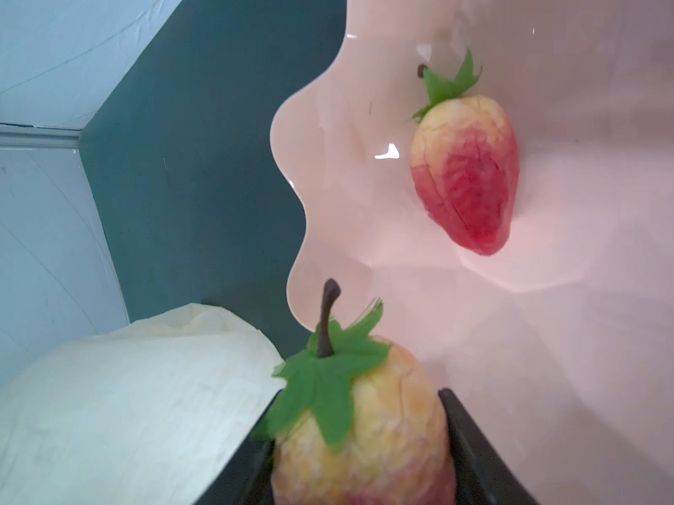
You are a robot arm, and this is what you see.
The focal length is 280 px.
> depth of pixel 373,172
17.5 centimetres
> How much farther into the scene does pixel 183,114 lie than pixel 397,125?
18.8 centimetres
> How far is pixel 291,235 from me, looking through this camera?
27.3 centimetres
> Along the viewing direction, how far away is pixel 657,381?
10.8 centimetres
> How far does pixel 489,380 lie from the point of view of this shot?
15.4 centimetres
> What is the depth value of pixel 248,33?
25.0 centimetres
